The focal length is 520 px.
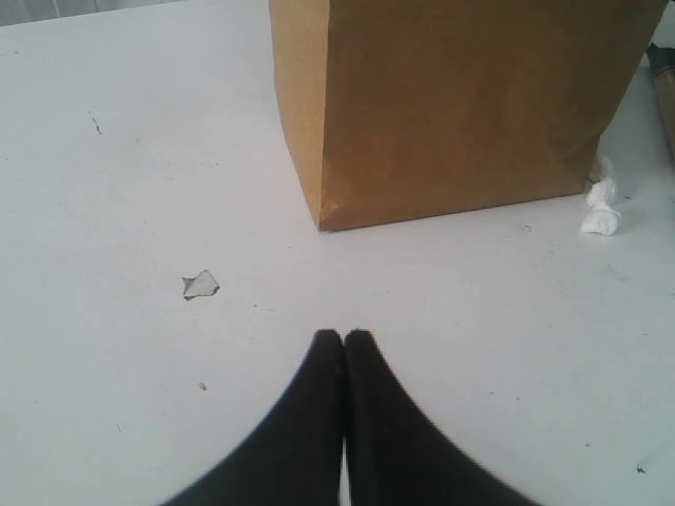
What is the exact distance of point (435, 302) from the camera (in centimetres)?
31.0

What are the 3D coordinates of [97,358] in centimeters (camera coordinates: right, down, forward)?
(-12.4, 6.7, 27.1)

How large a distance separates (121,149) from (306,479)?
1.321 feet

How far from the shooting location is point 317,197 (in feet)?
1.102

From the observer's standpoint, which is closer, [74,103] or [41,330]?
[41,330]

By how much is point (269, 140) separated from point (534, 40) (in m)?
0.224

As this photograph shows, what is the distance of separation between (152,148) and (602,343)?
348mm

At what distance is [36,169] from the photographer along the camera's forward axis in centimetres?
39.3

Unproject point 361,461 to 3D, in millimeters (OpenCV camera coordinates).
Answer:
(3, 32, 72)

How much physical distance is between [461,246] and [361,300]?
86 mm

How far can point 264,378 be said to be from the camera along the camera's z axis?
0.872 feet

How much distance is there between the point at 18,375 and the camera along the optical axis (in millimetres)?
263

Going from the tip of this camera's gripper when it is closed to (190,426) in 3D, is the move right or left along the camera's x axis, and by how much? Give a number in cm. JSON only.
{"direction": "left", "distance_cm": 7.0}

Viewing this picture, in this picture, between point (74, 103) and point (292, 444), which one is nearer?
point (292, 444)

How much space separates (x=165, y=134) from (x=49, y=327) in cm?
20.2

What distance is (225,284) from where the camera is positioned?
314mm

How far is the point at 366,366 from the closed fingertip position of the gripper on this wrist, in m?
0.024

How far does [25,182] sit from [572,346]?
14.95 inches

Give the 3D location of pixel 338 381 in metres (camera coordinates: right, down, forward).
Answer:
(0.000, 0.027, 0.092)

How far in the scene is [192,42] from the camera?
58.4 cm

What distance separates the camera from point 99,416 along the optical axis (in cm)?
24.8

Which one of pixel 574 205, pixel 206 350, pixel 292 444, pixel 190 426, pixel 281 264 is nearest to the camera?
pixel 292 444

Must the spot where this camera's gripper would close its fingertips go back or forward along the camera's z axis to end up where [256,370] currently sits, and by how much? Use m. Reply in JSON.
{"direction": "forward", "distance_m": 0.150}

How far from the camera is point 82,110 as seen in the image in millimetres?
459

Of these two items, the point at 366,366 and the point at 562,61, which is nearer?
the point at 366,366

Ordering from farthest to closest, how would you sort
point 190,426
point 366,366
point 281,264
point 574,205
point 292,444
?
point 574,205 → point 281,264 → point 190,426 → point 366,366 → point 292,444

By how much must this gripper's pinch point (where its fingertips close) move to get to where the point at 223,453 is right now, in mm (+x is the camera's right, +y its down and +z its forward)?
(-53, 69, 116)
